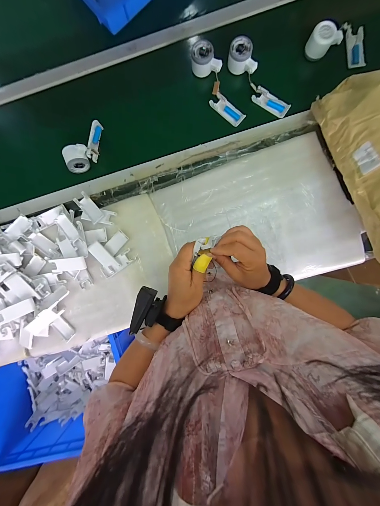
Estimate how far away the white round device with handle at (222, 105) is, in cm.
54.9
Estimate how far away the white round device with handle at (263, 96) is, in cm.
53.9
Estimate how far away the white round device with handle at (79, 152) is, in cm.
55.8
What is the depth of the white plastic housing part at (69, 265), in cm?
57.2
